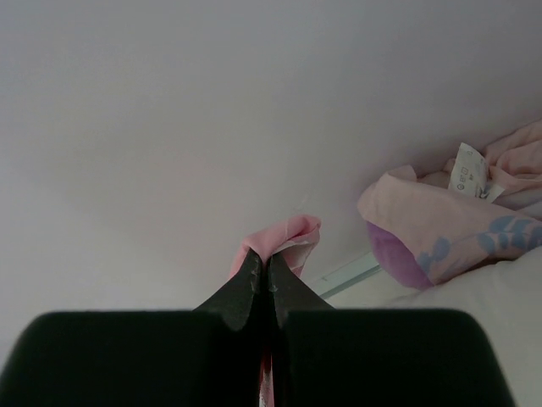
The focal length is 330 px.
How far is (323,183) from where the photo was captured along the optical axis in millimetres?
284

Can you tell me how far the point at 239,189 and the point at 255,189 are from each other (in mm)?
13

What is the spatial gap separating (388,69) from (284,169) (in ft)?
0.33

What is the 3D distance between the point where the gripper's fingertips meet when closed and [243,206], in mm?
146

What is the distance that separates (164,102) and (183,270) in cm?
23.4

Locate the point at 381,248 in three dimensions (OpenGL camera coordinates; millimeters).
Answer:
(98, -39, -290)

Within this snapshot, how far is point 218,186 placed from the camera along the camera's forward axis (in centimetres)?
26.4

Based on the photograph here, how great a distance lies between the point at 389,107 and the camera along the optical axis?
0.22 m

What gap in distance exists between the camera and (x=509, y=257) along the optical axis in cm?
20.6

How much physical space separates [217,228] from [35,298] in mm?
241

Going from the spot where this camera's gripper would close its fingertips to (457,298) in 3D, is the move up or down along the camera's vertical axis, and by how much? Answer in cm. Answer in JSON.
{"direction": "down", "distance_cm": 3.6}

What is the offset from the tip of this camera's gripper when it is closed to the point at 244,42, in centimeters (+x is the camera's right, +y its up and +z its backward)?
(-1.1, 10.4, -2.1)

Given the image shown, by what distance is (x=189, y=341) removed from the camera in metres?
0.03

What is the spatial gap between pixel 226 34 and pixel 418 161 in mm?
196

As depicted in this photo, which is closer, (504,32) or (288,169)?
(504,32)

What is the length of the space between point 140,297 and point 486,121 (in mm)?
414

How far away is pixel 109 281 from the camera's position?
36.8 cm

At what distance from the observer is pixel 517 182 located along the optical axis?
23.5 centimetres

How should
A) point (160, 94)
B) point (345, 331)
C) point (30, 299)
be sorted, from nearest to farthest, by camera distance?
point (345, 331) < point (160, 94) < point (30, 299)

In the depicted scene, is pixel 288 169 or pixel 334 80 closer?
pixel 334 80

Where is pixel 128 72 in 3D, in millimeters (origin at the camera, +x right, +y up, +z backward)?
(-74, 69, -172)

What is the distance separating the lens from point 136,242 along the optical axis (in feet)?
1.02

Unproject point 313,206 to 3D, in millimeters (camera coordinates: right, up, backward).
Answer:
(42, -2, -313)

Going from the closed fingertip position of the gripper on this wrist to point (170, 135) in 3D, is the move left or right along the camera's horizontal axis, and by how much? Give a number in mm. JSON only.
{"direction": "left", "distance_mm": 61}

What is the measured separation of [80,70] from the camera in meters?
0.17

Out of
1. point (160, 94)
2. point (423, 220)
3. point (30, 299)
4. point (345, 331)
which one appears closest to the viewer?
point (345, 331)

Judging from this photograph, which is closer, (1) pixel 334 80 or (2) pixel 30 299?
(1) pixel 334 80
